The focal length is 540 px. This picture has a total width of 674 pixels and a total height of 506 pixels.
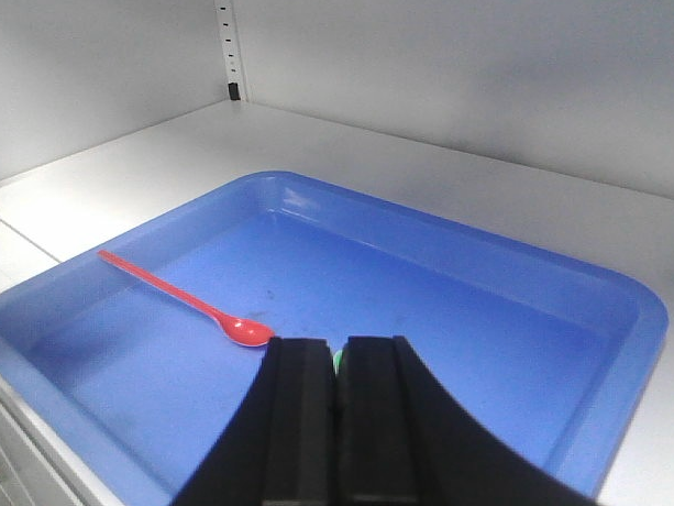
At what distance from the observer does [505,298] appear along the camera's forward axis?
34.6cm

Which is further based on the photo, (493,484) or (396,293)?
(396,293)

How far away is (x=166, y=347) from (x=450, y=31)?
382 mm

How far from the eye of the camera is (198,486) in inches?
2.84

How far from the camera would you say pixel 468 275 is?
36.2 cm

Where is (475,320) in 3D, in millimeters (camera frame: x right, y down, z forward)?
(83, 41, 330)

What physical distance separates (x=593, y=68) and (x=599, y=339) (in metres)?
0.248

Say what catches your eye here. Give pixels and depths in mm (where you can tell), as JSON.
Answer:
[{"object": "red spoon", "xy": [188, 301], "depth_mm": 344}, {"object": "green spoon", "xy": [337, 361]}]

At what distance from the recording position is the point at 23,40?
534mm

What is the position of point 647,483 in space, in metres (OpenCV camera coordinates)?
(0.132, 0.098, 0.238)

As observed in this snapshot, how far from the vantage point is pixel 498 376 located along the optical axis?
29.1 cm

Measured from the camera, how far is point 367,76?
59.5 cm

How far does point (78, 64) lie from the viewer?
1.917 feet

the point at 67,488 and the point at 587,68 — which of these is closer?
the point at 67,488

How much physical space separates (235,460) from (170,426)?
0.723 feet

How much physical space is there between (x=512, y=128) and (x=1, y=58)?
0.497m

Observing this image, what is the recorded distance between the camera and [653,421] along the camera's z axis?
0.265 metres
